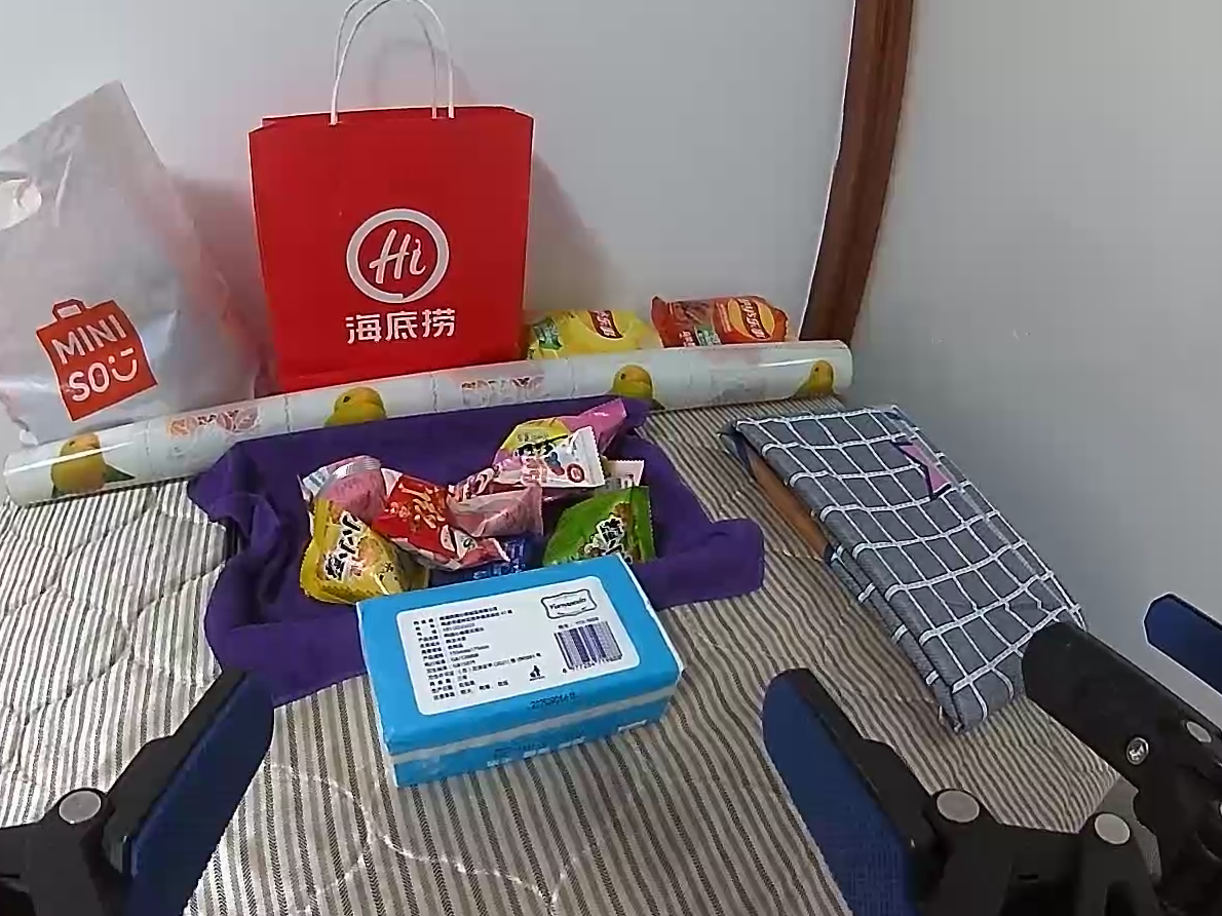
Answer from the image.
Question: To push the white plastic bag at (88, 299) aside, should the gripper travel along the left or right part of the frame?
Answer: Left.

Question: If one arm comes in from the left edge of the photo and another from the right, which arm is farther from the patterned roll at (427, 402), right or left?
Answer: Right.

